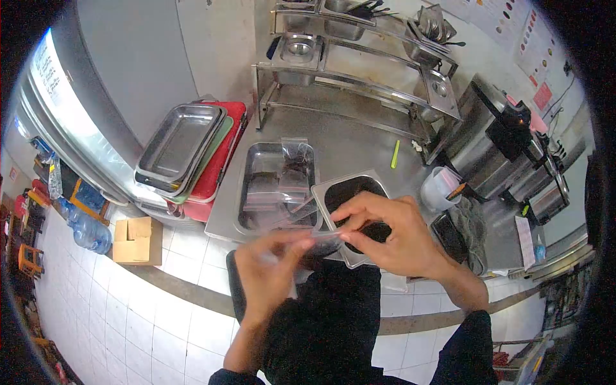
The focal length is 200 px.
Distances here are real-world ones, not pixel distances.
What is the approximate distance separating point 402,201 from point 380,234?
0.146 feet

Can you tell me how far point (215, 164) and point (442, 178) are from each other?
65.2 cm

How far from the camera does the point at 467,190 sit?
1.740 ft

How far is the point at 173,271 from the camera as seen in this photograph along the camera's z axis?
44.50 inches

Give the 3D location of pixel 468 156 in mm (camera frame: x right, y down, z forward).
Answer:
(585, -147, 485)

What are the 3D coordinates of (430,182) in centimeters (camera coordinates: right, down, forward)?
(37.6, -4.8, 47.8)

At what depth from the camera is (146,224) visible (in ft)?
3.47

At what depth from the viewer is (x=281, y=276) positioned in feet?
0.70

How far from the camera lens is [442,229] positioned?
0.46 meters

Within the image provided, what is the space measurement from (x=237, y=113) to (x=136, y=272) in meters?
1.58

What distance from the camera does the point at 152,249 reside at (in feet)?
3.79

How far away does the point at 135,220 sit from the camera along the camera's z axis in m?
1.04

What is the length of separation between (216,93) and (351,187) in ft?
2.29

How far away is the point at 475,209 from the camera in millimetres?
497

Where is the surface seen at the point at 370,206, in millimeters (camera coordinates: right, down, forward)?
(67, 7, 180)

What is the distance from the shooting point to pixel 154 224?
3.793 ft

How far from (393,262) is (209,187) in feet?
1.58
